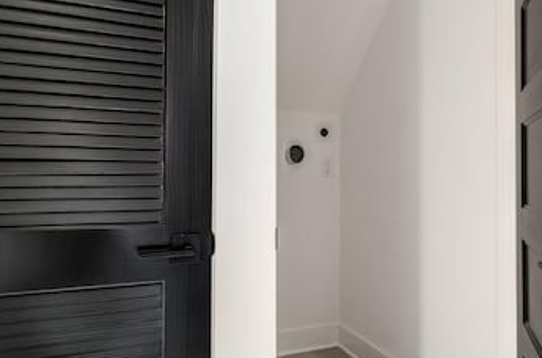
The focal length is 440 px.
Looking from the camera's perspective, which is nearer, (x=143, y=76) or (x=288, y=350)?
(x=143, y=76)

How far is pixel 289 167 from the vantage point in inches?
106

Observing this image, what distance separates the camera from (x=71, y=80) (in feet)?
3.30

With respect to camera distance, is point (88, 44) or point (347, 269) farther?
point (347, 269)

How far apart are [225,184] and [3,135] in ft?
1.60

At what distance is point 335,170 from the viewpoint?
2831 millimetres

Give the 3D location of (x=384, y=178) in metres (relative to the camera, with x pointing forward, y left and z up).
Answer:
(2.38, -0.64, 0.00)

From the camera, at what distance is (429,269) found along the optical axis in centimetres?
201

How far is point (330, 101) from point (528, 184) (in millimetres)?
1712

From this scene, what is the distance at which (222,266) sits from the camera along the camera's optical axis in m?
1.13

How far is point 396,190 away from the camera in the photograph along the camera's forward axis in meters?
2.27

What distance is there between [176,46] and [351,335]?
2.16 m

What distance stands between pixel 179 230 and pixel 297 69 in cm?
167

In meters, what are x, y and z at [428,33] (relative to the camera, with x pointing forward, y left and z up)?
(2.00, -0.75, 0.69)

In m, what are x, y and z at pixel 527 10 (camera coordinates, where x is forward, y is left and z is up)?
(1.15, -0.72, 0.47)

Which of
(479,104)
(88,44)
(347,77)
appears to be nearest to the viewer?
(88,44)

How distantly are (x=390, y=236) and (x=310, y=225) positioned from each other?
0.60 metres

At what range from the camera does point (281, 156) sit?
2.68 meters

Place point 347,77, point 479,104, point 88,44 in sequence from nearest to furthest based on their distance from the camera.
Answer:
1. point 88,44
2. point 479,104
3. point 347,77

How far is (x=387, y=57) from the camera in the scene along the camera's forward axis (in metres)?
2.34

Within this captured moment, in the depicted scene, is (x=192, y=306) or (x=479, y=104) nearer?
(x=192, y=306)

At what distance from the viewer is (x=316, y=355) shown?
266 cm

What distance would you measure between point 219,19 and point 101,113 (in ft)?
1.24
